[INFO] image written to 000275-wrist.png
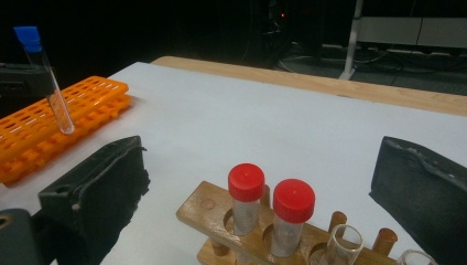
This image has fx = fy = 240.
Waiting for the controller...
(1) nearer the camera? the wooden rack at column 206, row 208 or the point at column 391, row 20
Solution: the wooden rack at column 206, row 208
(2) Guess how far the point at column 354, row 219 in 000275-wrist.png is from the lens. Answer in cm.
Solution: 24.1cm
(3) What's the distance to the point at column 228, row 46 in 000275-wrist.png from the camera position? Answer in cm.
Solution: 166.0cm
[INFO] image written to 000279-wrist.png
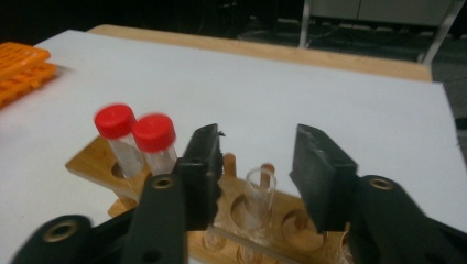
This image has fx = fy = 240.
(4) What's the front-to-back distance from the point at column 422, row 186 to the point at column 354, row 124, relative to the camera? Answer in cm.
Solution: 6.6cm
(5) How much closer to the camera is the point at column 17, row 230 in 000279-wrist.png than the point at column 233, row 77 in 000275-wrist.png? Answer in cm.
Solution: 33.9cm
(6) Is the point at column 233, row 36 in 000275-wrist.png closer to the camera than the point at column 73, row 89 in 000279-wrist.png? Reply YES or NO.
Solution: NO
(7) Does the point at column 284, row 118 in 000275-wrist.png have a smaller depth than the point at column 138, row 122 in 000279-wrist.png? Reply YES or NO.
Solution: NO
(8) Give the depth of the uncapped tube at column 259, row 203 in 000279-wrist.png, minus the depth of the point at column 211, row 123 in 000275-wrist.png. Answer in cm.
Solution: -27.3cm
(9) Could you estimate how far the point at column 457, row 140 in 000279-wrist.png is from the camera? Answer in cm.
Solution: 26.5cm
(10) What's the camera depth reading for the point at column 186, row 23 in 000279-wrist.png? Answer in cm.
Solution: 156.6cm
